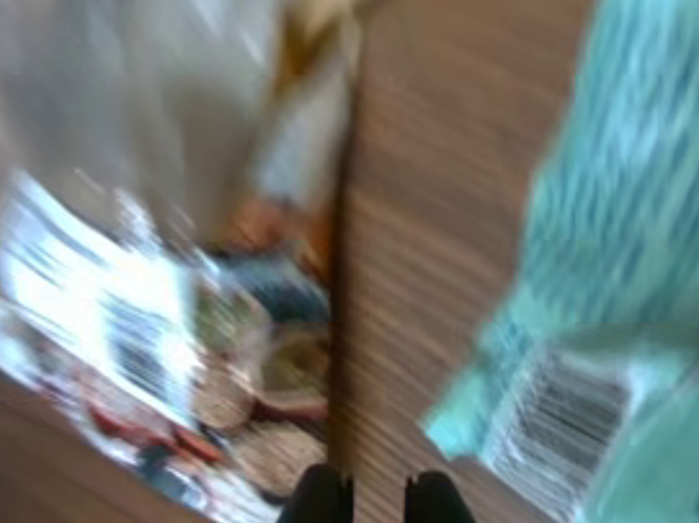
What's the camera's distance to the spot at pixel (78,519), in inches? I'd say 10.3 in.
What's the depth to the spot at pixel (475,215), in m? About 0.145 m.
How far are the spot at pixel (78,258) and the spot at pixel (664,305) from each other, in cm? My estimate is 10.6 cm.
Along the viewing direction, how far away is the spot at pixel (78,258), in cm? Depth: 16.2 cm.
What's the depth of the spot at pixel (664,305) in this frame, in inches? 5.0 in from the camera.
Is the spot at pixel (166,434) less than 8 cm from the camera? No
